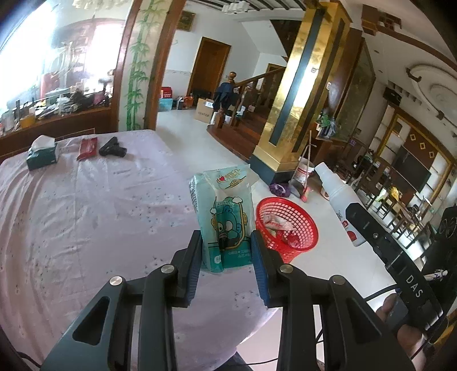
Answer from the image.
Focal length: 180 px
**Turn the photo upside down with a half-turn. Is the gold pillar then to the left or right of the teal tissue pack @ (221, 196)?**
Left.

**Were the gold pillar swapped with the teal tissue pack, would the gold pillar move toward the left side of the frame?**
Yes.

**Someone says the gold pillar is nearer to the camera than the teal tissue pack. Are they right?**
No.

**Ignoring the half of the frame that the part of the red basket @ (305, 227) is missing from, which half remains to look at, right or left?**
Right.

